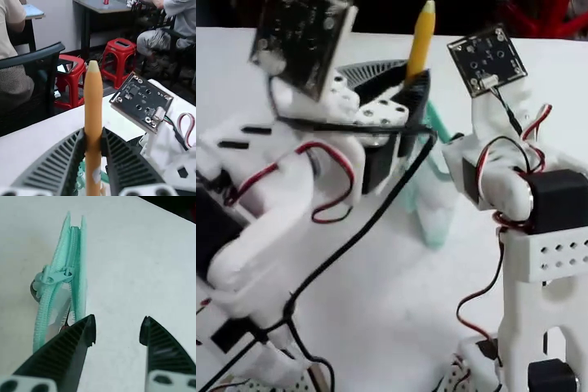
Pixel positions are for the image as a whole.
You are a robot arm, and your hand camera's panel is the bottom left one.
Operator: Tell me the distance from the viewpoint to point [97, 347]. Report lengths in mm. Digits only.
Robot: 323
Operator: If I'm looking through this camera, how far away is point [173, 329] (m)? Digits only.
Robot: 0.346
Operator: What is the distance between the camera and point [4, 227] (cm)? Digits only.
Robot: 34.4
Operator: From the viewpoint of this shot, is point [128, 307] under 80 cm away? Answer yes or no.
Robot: yes
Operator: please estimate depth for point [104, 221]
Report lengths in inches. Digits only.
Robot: 14.6
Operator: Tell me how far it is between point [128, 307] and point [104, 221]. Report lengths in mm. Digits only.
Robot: 170
